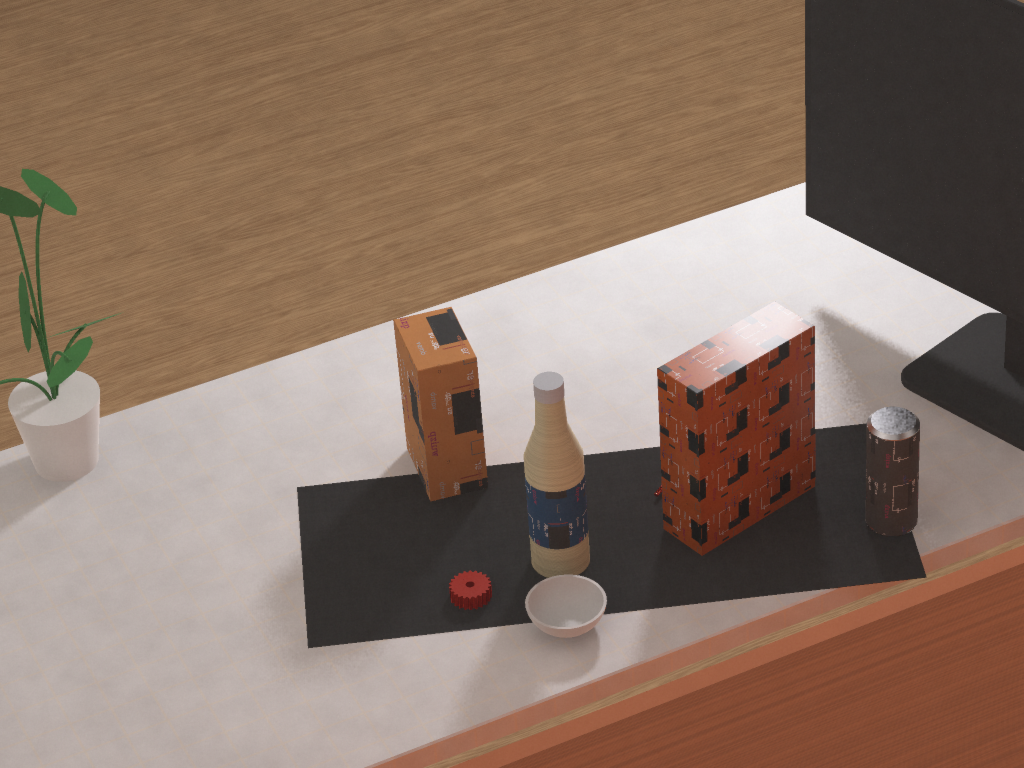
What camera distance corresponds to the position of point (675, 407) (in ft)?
9.74

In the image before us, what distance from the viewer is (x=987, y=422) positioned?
3183 mm

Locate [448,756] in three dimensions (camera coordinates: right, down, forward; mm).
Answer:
(-61, 359, 2887)

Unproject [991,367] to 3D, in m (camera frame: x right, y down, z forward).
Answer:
(0.521, -0.018, 3.258)

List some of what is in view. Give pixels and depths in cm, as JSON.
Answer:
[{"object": "box", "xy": [737, 427], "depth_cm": 299.6}, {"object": "can", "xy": [892, 471], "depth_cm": 300.3}]

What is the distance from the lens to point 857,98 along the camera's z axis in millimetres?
3212

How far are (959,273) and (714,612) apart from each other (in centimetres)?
50.3

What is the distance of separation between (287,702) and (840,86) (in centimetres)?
90.3

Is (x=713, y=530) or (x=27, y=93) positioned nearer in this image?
(x=713, y=530)

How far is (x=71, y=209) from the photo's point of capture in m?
3.09

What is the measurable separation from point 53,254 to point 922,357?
2.17 m

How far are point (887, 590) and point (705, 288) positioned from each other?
97.9 centimetres

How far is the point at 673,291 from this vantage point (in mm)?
3423

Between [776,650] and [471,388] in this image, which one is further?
[471,388]

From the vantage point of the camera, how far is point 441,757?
2883 millimetres

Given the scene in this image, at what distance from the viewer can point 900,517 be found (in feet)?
9.98

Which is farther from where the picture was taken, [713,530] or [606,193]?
[606,193]

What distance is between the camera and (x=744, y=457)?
9.928 ft
